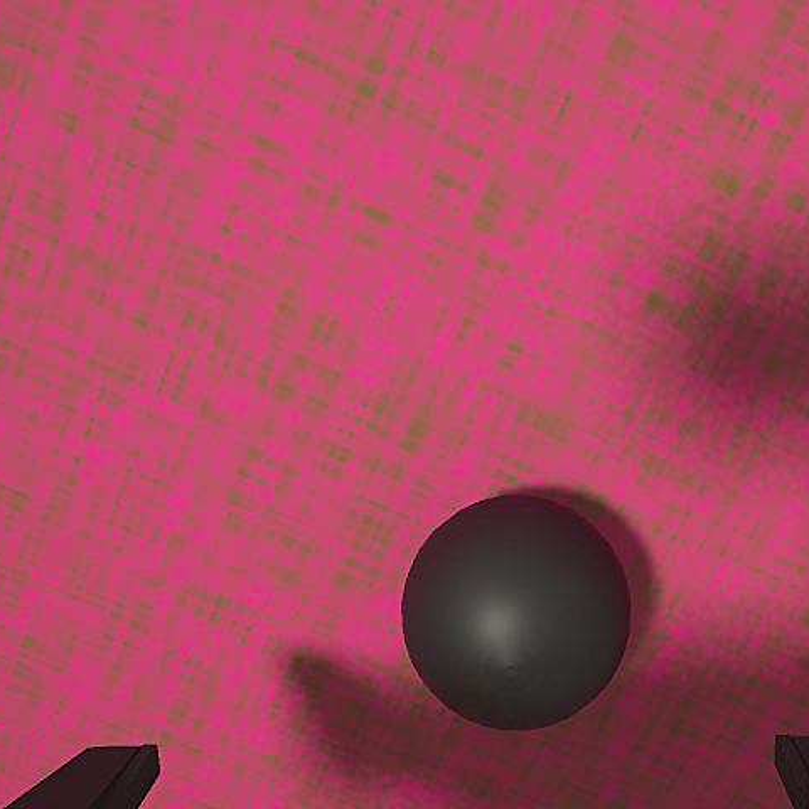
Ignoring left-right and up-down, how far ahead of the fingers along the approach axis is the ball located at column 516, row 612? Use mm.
Around 8 millimeters to go.
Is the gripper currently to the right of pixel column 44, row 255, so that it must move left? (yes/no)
Yes.
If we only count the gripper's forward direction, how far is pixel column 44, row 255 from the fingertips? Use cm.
Close to 4.7 centimeters.
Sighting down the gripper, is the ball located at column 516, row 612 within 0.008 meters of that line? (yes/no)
No.
